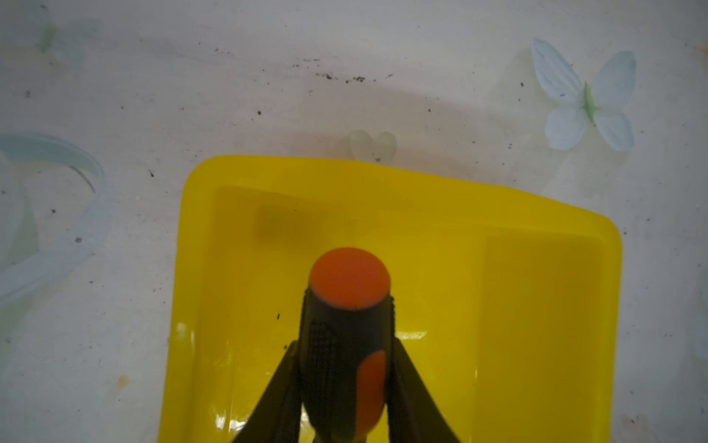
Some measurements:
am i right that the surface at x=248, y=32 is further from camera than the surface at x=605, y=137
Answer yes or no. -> no
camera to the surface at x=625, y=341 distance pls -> ~20 centimetres
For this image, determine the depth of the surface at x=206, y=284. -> ~8 centimetres
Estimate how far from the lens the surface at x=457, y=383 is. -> ~17 centimetres
